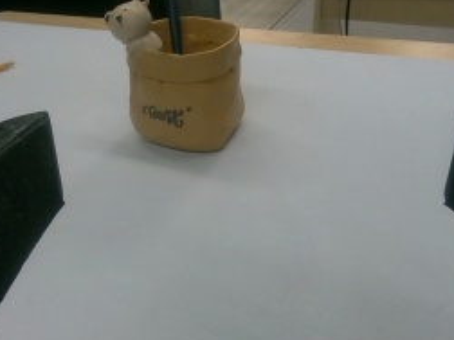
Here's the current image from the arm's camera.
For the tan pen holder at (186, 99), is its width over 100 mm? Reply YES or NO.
NO
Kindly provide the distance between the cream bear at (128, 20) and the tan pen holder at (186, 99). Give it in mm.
Around 61 mm, point to point.
